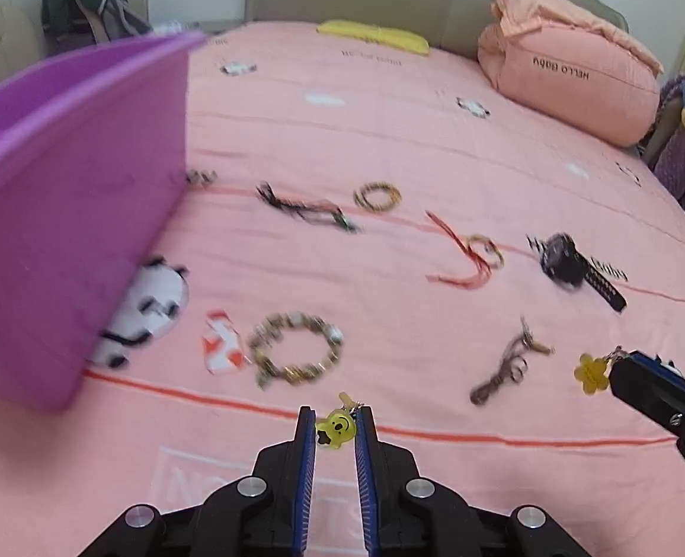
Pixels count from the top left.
> Point column 143, row 343 — depth?
A. 9.7 inches
B. 5.8 inches
A
> Depth to point column 391, row 438, please.
A. 2.9 inches
B. 8.9 inches
C. 1.6 inches
D. 5.0 inches
B
> Between point column 31, row 348 and point column 481, row 252, how much farther out is the latter?
A. 19.4 inches
B. 9.3 inches
B
> Distance from camera: which is greater, point column 474, row 225 or point column 98, row 168?
A. point column 474, row 225
B. point column 98, row 168
A
> Along the viewing direction, how far away is point column 349, row 256?
A. 13.6 inches
B. 21.0 inches
A
> how far away is point column 98, row 168 from point column 391, row 438
A. 3.9 inches
B. 17.5 inches
C. 10.6 inches
D. 6.4 inches
C
> How much is the distance from point column 31, row 348 to point column 349, row 256?
A. 41.5 inches
B. 10.9 inches
C. 80.8 inches
D. 21.3 inches
B
